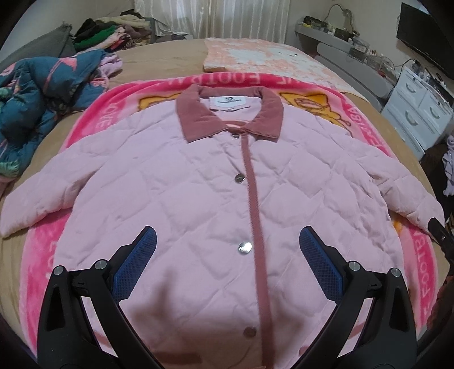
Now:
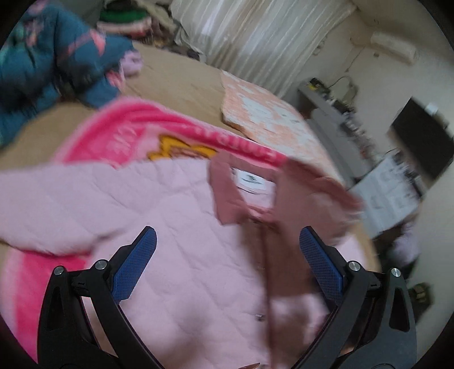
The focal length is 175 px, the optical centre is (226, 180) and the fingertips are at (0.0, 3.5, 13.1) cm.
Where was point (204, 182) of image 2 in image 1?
[172, 114]
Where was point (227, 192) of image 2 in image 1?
[193, 112]
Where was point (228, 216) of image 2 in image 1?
[195, 133]
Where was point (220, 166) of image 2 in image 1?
[186, 95]
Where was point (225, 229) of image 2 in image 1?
[192, 146]
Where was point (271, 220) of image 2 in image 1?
[256, 128]
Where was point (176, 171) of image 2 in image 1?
[144, 115]
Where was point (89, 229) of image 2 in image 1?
[70, 181]
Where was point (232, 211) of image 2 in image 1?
[200, 128]
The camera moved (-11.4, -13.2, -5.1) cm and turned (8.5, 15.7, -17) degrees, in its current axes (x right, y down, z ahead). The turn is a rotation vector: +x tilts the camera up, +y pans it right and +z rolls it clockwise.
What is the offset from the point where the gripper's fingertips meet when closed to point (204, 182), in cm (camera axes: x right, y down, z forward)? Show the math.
Same point in image 1: (172, 114)
Lens distortion: too large to triangulate
Depth by eye ≈ 35.8 cm
Right of the camera = (x - centre x) × depth / focal length = (204 - 226) × 35.8 / 175 = -4.5 cm
Down from the camera = (y - centre y) × depth / focal length = (182 - 180) × 35.8 / 175 = 0.4 cm
Offset = (right, down, depth) - fingertips = (-4.5, 0.4, 35.8) - (0.0, 3.5, 13.1) = (-4.5, -3.1, 22.7) cm
Between the fingers? no
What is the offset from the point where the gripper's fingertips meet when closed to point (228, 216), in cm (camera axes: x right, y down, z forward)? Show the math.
Same point in image 1: (195, 133)
Lens distortion: small
Corrected for the turn = (195, 133) rotated by (-8.5, -15.7, 17) degrees = (157, 143)
Disparity in y = 143 - 216 = -73 px
Pixels from centre = 143 - 180 = -37 px
Depth = (focal length × move down - pixels from centre × move ahead) / disparity = (175 × (-13.2) - (-37) × (-5.1)) / (-73) = (-2310 - 188.7) / (-73) = -2498.7 / (-73) = 34.2 cm
Right of the camera = (x - centre x) × depth / focal length = (228 - 226) × 34.2 / 175 = 0.4 cm
Down from the camera = (y - centre y) × depth / focal length = (216 - 180) × 34.2 / 175 = 7.0 cm
Offset = (right, down, depth) - fingertips = (0.4, 7.0, 34.2) - (0.0, 3.5, 13.1) = (0.4, 3.5, 21.1) cm
Between the fingers? no
